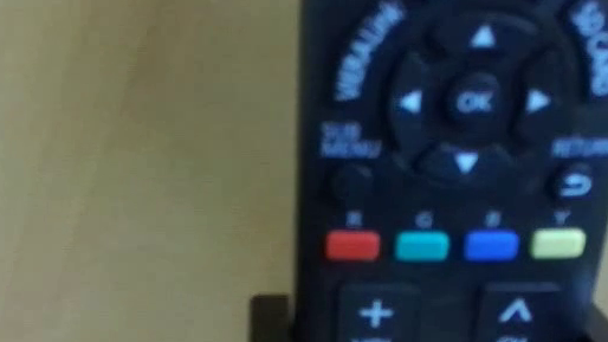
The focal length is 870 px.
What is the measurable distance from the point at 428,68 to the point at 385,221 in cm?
2.4

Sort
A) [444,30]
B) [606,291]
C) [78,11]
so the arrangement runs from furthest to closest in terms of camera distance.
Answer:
[606,291]
[78,11]
[444,30]

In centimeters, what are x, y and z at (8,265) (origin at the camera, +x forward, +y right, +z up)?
(18.9, -6.6, -2.1)

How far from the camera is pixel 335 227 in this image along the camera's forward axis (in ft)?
0.435

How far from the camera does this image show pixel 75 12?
17.3 centimetres

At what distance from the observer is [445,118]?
12.8 cm

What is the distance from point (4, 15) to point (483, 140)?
98 mm

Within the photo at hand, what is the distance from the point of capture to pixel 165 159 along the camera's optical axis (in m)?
0.185

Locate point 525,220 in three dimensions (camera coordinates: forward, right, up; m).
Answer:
(0.135, 0.034, -0.008)

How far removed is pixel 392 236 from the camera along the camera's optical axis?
134 mm

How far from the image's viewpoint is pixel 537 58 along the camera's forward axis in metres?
0.125

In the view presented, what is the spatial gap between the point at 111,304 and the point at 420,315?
0.274 ft

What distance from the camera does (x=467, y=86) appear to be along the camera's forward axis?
12.5 centimetres

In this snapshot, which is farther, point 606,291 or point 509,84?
point 606,291

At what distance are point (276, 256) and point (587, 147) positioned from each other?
0.082 m

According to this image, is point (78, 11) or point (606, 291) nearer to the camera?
point (78, 11)

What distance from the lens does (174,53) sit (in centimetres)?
17.8

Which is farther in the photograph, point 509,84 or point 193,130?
point 193,130

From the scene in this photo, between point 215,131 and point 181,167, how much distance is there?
0.035ft

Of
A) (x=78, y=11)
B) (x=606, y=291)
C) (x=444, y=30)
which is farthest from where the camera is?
(x=606, y=291)

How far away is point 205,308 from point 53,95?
0.058 metres

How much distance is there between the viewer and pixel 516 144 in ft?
0.429

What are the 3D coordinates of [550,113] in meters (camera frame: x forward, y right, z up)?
(0.128, 0.035, 0.008)
